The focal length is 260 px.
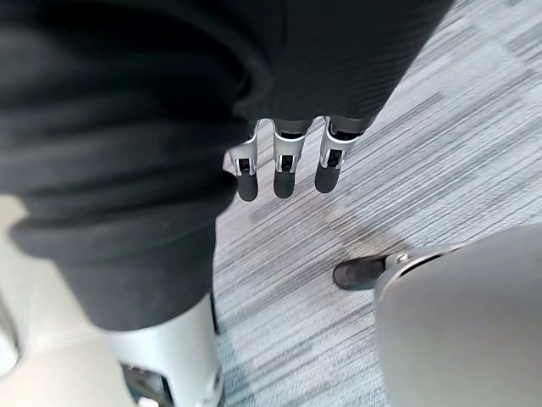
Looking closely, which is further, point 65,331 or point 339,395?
point 339,395

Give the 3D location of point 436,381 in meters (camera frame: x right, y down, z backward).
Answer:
(0.093, 0.090, -0.137)

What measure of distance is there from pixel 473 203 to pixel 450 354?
0.501m

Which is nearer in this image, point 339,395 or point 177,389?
point 177,389

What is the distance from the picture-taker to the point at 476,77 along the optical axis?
564 millimetres

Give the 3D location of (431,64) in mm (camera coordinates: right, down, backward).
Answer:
(393, -349, -600)

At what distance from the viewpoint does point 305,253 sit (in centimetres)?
57.6

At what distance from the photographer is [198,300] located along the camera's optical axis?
0.067 m

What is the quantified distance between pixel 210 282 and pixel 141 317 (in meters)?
0.019

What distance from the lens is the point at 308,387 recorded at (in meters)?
0.517

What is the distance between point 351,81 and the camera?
69 millimetres

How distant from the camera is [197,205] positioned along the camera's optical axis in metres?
0.058

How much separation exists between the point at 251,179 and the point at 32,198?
12.1 cm

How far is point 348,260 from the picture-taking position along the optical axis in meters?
0.542

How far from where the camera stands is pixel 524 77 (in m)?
0.533

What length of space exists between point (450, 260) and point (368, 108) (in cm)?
14.4

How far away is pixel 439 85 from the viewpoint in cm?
58.4

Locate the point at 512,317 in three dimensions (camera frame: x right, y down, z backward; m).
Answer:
(0.119, 0.050, -0.121)

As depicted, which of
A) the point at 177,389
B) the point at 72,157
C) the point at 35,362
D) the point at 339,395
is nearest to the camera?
the point at 72,157

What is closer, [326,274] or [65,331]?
[65,331]

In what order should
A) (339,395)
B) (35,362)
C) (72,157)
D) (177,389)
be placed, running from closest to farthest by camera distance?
1. (72,157)
2. (177,389)
3. (35,362)
4. (339,395)

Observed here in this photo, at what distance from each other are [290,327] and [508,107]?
2.143 feet

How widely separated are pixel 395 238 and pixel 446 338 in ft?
1.405
